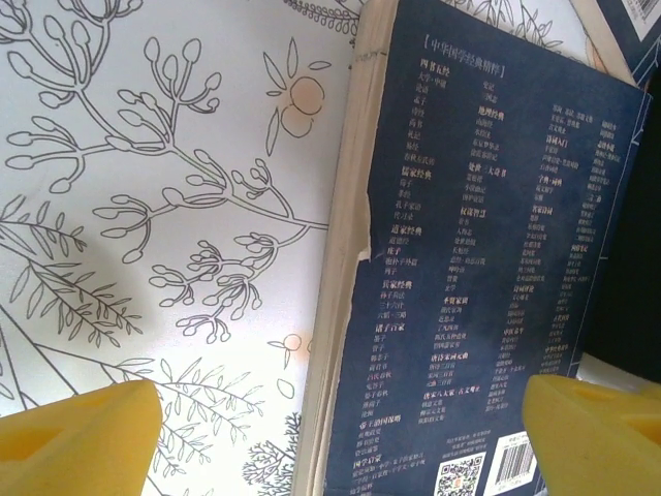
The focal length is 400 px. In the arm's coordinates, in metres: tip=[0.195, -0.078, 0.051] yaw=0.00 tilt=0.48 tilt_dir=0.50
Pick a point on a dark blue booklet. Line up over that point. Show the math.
Dark blue booklet: pixel (506, 142)
Going straight down, the gripper lands at: (287, 329)
Gap right in the picture ≈ 0.073 m
Gap up in the picture ≈ 0.058 m
Picture right, in the arm's axes = (cos(yaw), sin(yaw)) = (cos(0.00), sin(0.00)) = (1.000, 0.000)
Picture up, in the arm's axes = (-sin(yaw), cos(yaw)) = (0.000, 1.000)
Move = gap right × picture right + gap up × picture up = 0.073 × (1.000, 0.000) + 0.058 × (0.000, 1.000) = (0.073, 0.058) m
Target = tip + move = (0.195, -0.078) + (0.073, 0.058) = (0.268, -0.020) m
Distance to move = √(0.073² + 0.058²) = 0.093 m
Already lined up (within 0.02 m)? 0.093 ≥ 0.02, so no
